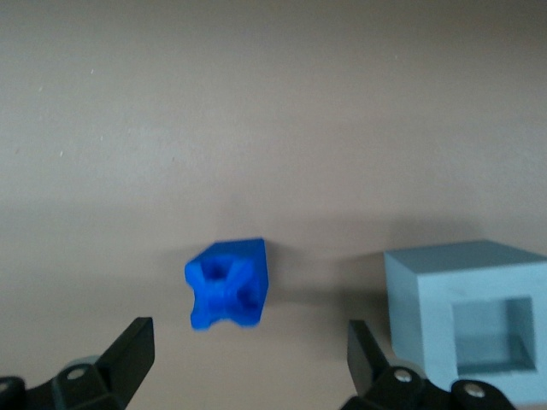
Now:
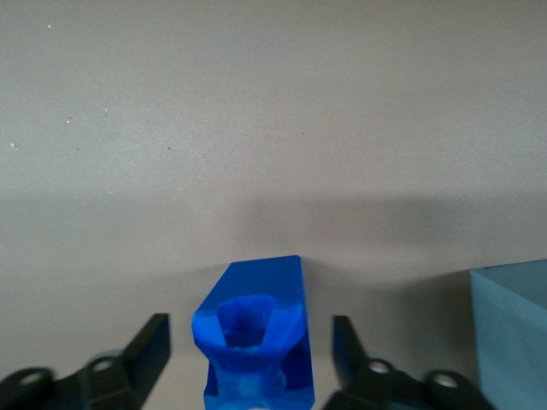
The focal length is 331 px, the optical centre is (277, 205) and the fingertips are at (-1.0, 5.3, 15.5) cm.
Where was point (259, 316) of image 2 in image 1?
[227, 267]
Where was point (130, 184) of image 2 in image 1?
[144, 184]
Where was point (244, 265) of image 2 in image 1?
[223, 243]
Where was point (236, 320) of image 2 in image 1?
[212, 269]
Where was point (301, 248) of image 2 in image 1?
[266, 234]
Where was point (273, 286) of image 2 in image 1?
[239, 252]
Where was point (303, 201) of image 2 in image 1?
[268, 199]
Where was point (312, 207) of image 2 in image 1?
[276, 204]
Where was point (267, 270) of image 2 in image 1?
[238, 245]
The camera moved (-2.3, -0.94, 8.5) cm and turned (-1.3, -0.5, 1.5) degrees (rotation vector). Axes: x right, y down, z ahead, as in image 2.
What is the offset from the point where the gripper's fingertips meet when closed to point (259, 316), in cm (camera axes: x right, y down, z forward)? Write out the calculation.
In image 1: (227, 267)
Lens distortion: small
Without the rotation = (227, 267) rotated by (1.3, 0.5, -1.5) degrees = (232, 260)
Disparity in y = 260 − 316 = -56 px
Pixels from centre = 260 − 205 = 55 px
Depth = (focal length × move down − pixels from centre × move ahead) / disparity = (331 × (-0.94) − 55 × 8.5) / (-56) = (-311.14 − 467.5) / (-56) = -778.64 / (-56) = 13.9 cm
Right of the camera = (x − centre x) × depth / focal length = (259 − 277) × 13.9 / 331 = -0.8 cm
Down from the camera = (y − centre y) × depth / focal length = (316 − 205) × 13.9 / 331 = 4.7 cm
From the fingertips = (right, down, depth) − fingertips = (-0.8, 4.7, 13.9) − (-1.0, 5.3, 15.5) = (0.2, -0.6, -1.6) cm
If I closed now, would that point be between the fingertips? yes
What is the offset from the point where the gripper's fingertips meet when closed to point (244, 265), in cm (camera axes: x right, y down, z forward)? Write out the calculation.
In image 1: (223, 243)
Lens distortion: small
Without the rotation = (223, 243) rotated by (1.3, 0.5, -1.5) degrees = (227, 237)
Disparity in y = 237 − 265 = -28 px
Pixels from centre = 237 − 205 = 32 px
Depth = (focal length × move down − pixels from centre × move ahead) / disparity = (331 × (-0.94) − 32 × 8.5) / (-28) = (-311.14 − 272) / (-28) = -583.14 / (-28) = 20.8 cm
Right of the camera = (x − centre x) × depth / focal length = (244 − 277) × 20.8 / 331 = -2.1 cm
Down from the camera = (y − centre y) × depth / focal length = (265 − 205) × 20.8 / 331 = 3.8 cm
From the fingertips = (right, down, depth) − fingertips = (-2.1, 3.8, 20.8) − (-1.0, 5.3, 15.5) = (-1.1, -1.5, 5.3) cm
If I closed now, would that point be between the fingertips? no
